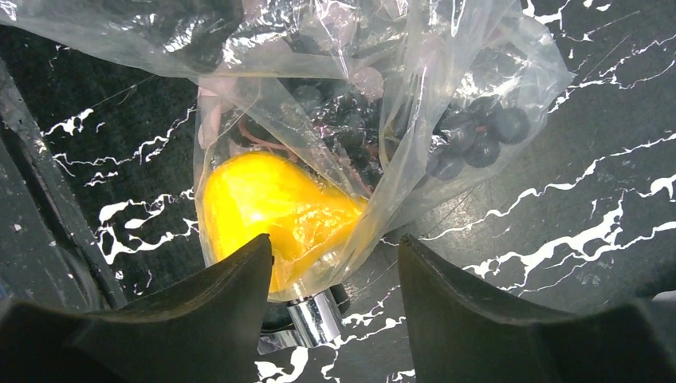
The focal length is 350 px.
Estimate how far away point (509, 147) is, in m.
0.20
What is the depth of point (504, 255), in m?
0.21
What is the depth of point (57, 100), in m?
0.23
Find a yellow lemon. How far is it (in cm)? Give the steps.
Pixel: (264, 197)
Endpoints: (206, 185), (326, 252)
Size in the image = √((326 − 206)² + (252 − 185)²) = 137 px
Real size ≈ 6.9 cm
Distance = focal length × real size / size in the image = 350 × 6.9 / 137 = 17.6 cm
